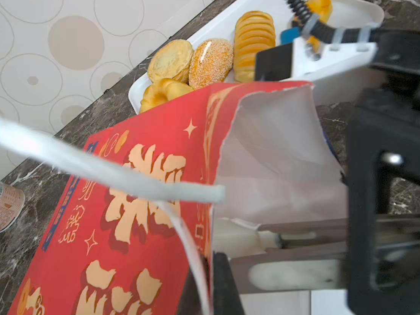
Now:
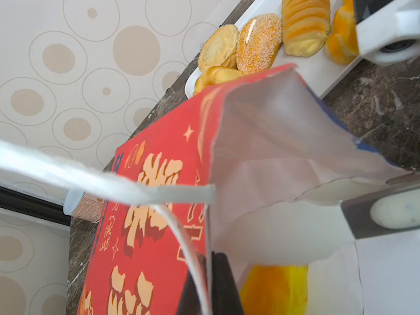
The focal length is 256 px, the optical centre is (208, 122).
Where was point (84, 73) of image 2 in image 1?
[7, 56]
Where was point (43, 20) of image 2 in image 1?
out of view
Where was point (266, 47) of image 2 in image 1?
[218, 69]
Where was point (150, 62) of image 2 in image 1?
[90, 58]
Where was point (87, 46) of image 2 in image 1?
[17, 26]
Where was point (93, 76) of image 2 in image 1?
[18, 61]
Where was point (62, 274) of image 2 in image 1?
out of view
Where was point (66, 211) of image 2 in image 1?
out of view
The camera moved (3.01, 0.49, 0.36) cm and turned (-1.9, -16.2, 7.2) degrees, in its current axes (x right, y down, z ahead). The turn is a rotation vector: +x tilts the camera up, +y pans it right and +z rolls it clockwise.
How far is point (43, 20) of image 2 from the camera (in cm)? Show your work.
Same point in image 1: out of view, so can't triangulate
Depth ≈ 48.7 cm
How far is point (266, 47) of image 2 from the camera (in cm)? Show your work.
Same point in image 1: (218, 69)
Lens distortion: small
With the camera's turn undone = (218, 69) rotated by (1.9, 16.2, -7.2) degrees = (286, 52)
Disparity in x = 286 − 266 = 20 px
Pixels from centre = 286 − 208 = 78 px
Depth = (focal length × move right − pixels from centre × move ahead) / disparity = (256 × 3.01 − 78 × 0.36) / 20 = (770.56 − 28.08) / 20 = 742.48 / 20 = 37.1 cm
